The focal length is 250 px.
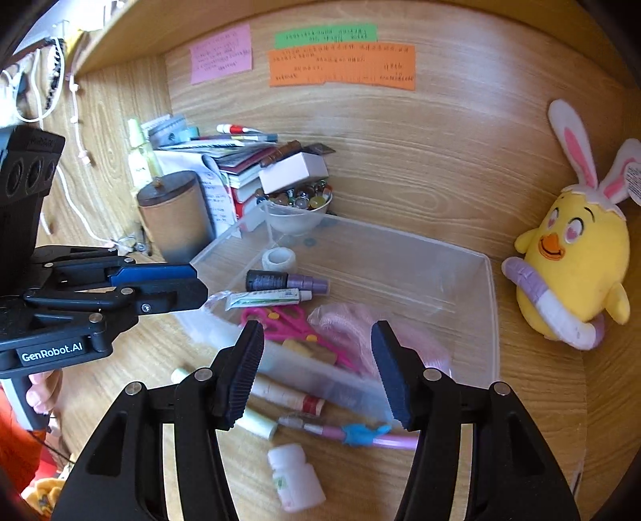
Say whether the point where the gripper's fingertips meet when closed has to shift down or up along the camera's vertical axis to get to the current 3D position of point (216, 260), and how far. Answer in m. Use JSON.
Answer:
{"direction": "up", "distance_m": 0.042}

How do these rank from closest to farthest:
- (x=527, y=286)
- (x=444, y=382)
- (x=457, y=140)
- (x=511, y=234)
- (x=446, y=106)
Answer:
1. (x=444, y=382)
2. (x=527, y=286)
3. (x=446, y=106)
4. (x=457, y=140)
5. (x=511, y=234)

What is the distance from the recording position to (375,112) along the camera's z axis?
0.888ft

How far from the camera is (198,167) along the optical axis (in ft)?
0.924

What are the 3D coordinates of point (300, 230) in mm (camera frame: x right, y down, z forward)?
(-18, -43, 293)

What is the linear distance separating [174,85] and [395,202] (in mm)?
488

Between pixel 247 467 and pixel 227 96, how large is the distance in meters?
0.495

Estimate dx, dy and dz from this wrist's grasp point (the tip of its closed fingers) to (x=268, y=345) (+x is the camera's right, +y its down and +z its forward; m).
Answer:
(-0.030, 0.012, 0.017)

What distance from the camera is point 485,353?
14.0 centimetres

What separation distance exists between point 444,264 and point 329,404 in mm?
173

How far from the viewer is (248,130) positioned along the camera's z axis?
34.1 centimetres

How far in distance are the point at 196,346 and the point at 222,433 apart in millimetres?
97

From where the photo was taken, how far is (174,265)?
0.141 metres

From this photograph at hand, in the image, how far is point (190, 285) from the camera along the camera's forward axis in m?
0.126

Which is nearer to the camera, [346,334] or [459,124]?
[346,334]

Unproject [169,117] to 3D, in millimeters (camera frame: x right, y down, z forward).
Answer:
(-307, -312, 384)

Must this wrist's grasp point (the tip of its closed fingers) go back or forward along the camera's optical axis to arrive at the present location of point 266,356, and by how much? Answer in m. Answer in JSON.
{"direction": "forward", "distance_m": 0.032}

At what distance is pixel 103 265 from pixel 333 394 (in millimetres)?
184

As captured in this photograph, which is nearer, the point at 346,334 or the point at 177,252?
the point at 346,334

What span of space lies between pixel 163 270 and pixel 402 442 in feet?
0.684

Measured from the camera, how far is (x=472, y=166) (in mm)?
255

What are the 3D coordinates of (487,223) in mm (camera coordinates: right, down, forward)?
(245, -61, 287)

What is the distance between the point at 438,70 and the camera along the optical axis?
19.8cm

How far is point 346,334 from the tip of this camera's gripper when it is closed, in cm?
5.9

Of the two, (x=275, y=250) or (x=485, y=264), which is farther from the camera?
(x=275, y=250)

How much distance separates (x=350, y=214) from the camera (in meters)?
0.381

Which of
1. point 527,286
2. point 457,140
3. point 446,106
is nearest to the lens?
point 527,286
